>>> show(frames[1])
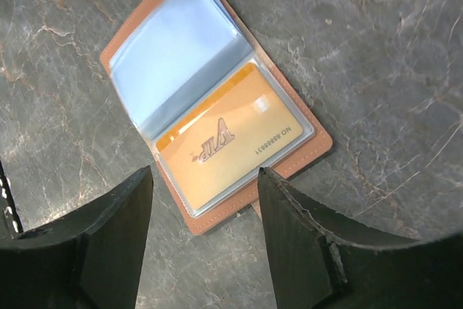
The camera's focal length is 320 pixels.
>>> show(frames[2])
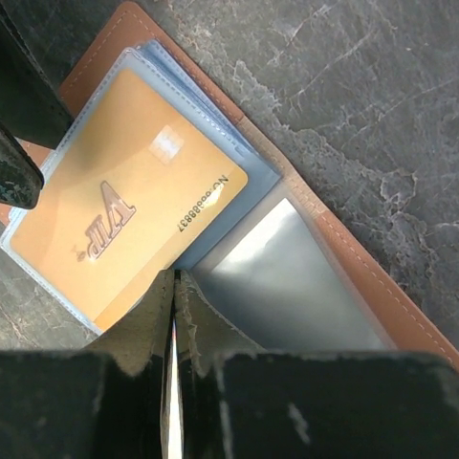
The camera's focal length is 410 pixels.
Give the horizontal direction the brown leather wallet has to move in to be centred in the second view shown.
Right
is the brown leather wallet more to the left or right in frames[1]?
Right
